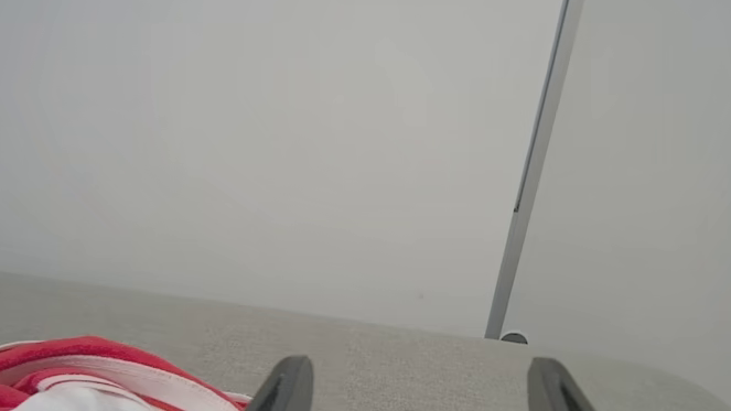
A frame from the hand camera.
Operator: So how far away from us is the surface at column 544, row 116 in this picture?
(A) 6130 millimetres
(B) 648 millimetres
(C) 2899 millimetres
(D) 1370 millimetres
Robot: B
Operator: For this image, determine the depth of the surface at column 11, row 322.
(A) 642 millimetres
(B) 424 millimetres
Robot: B
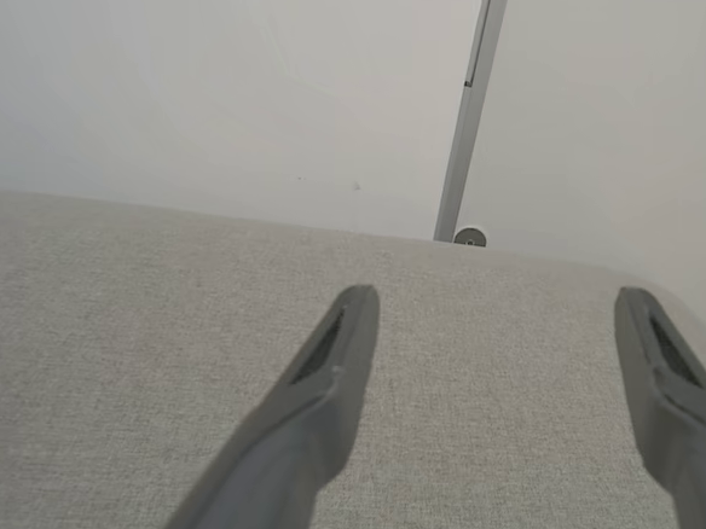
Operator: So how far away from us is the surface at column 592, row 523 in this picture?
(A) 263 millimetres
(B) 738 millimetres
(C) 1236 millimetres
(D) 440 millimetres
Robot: A
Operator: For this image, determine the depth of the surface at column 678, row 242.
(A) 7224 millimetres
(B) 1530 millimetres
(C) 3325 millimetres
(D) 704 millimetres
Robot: D
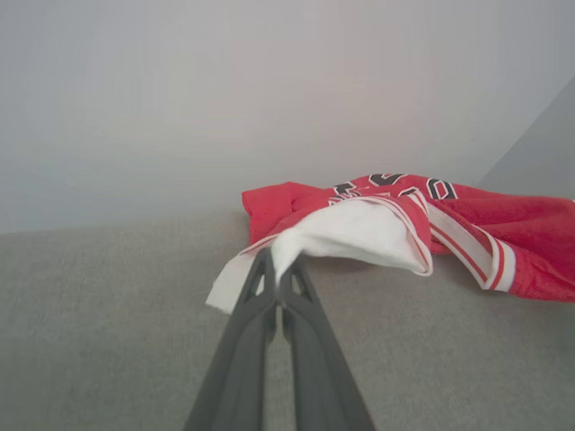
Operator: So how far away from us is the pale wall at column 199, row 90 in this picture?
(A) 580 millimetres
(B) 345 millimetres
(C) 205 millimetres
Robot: B
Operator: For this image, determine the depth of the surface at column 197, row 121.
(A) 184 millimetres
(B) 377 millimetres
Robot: B
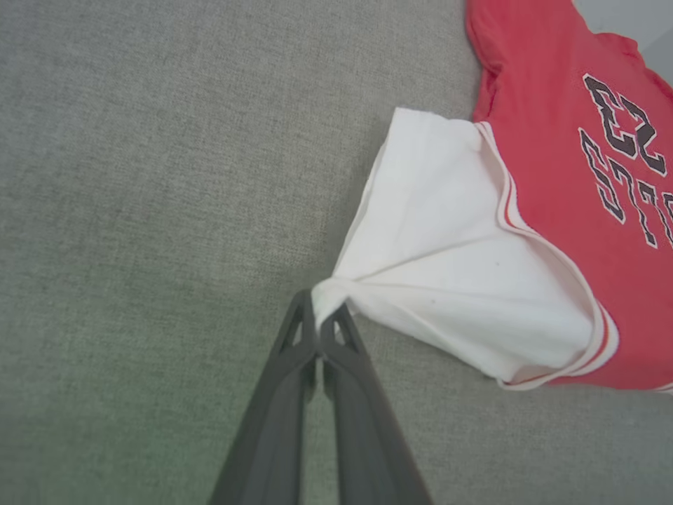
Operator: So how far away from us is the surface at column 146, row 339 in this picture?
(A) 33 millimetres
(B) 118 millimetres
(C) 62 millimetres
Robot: B
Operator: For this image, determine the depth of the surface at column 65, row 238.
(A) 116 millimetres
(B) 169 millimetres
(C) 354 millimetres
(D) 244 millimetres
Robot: A
